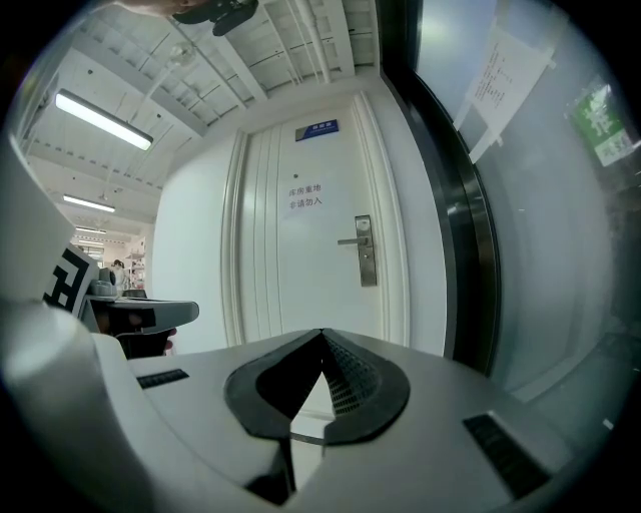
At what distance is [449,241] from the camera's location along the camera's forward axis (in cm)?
52.5

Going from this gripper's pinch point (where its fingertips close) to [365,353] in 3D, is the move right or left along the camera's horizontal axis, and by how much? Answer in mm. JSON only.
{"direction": "right", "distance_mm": 31}

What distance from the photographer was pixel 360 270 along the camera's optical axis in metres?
0.686

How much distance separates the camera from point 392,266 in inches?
24.27

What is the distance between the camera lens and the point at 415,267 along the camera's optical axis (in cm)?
59.5

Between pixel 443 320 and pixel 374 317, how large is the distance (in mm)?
318

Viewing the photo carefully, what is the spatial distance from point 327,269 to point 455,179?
73.8 centimetres

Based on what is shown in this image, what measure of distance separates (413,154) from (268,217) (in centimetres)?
86.6

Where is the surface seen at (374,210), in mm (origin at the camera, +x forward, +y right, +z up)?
(675, 244, 211)

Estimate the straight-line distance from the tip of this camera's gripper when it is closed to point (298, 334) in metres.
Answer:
0.013

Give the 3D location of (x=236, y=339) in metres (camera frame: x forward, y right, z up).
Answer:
(0.804, -0.530, -0.518)

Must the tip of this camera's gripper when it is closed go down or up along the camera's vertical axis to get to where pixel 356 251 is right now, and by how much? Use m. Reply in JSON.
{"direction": "up", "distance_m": 0.072}

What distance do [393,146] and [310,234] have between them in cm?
64.9

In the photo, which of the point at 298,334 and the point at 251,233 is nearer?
the point at 298,334

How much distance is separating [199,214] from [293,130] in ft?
3.093

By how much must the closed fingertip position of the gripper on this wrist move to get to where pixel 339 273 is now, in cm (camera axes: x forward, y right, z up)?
(60.8, 8.8, -2.8)

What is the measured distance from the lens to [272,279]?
804 millimetres

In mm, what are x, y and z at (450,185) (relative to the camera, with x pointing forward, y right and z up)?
(518, 568, 311)

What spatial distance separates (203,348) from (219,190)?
1.186 metres

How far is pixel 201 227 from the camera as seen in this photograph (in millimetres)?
951

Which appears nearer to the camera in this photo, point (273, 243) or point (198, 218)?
point (273, 243)

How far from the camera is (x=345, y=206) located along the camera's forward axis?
735mm

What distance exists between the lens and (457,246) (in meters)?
0.492

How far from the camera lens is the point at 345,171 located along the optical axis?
0.749 meters

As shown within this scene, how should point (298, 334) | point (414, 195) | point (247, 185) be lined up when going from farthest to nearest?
point (247, 185)
point (414, 195)
point (298, 334)

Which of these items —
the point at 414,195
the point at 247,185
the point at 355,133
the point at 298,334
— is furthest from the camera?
the point at 247,185

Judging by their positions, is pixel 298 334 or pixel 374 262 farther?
pixel 374 262
